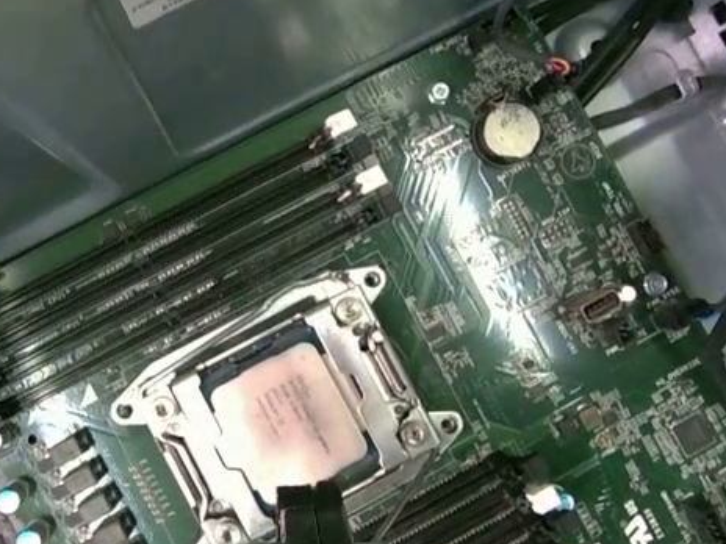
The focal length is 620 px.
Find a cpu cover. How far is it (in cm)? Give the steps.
Location: (188, 393)
Endpoints: (174, 472), (396, 353)
Apparent size = √((396 - 174)² + (472 - 353)²) = 252 px
Physical size ≈ 8.3 cm
Distance from the camera = focal length × physical size / apparent size = 620 × 8.3 / 252 = 20.4 cm
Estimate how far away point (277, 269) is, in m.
0.209
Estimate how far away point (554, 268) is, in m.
0.215
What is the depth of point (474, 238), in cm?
21.5
